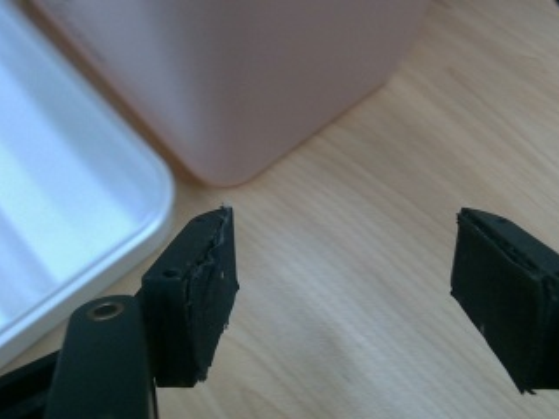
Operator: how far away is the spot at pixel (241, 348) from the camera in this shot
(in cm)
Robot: 16.4 centimeters
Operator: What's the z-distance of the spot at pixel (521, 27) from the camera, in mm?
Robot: 267 millimeters
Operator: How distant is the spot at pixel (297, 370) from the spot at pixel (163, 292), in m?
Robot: 0.111 meters
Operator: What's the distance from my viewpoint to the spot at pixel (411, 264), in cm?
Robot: 18.4 centimeters
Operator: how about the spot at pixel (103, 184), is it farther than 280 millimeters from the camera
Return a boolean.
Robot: false
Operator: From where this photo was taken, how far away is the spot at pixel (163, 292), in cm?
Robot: 6.8 centimeters
